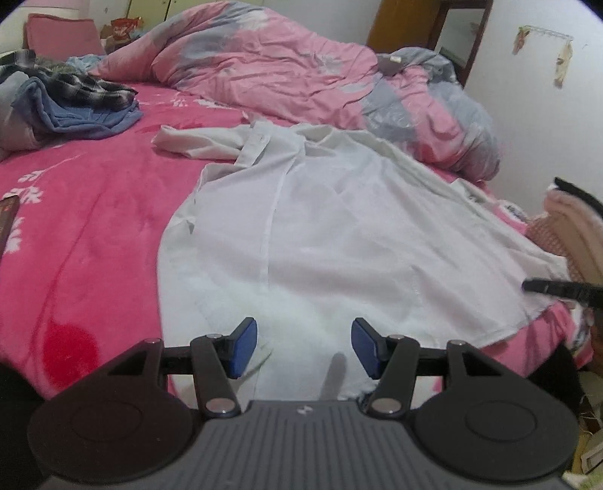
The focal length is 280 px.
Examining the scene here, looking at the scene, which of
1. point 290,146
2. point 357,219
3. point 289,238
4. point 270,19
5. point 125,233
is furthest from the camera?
point 270,19

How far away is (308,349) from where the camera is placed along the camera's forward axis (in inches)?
6.56

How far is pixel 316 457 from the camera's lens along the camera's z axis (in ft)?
0.14

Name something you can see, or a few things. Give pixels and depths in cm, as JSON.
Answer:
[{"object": "pink bedsheet", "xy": [94, 225], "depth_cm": 18.6}, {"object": "rumpled pink-and-grey quilt", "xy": [283, 63], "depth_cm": 74.4}, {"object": "white shirt", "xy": [339, 225], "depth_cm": 27.9}]

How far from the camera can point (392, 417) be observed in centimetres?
5.5

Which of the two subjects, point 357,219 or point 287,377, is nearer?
point 287,377

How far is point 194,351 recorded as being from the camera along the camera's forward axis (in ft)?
0.28

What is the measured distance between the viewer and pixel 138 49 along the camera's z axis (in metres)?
0.67

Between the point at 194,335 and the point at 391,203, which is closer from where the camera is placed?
the point at 194,335

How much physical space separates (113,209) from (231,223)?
11.6 centimetres

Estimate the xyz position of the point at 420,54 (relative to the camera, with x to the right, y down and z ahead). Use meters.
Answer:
(0.425, -0.726, 0.756)

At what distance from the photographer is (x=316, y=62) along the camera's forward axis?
78.4cm

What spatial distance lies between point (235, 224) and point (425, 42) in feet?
10.32

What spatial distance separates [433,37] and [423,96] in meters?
2.50

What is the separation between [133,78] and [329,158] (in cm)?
91.3

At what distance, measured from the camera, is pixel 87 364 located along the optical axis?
11.6cm

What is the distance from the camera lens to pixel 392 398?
0.201 feet

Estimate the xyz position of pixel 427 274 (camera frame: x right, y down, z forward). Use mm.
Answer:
(121, 19, 254)
